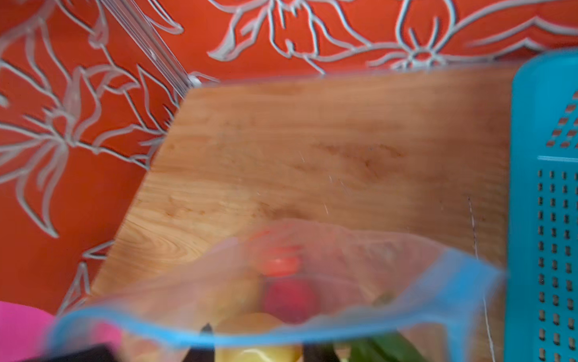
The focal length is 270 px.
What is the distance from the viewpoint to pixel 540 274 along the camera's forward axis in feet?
0.920

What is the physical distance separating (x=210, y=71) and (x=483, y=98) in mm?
505

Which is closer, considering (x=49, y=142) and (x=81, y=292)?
(x=49, y=142)

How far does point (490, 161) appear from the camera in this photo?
0.342 metres

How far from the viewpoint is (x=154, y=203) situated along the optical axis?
483 millimetres

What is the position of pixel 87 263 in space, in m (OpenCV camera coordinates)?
(-0.398, 0.151, 0.484)

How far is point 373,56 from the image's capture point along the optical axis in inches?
18.35

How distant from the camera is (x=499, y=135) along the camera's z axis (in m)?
0.352

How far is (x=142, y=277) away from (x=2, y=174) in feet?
0.836

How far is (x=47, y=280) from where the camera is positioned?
1.391 feet

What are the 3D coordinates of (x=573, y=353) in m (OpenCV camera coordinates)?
(0.233, 0.134, 0.248)

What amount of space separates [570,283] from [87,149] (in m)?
0.680

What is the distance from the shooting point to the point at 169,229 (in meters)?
0.446

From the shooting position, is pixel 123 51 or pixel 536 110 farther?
pixel 123 51

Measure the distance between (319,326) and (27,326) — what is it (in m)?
0.337

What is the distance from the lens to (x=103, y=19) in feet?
1.554

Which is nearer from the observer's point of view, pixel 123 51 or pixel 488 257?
pixel 488 257
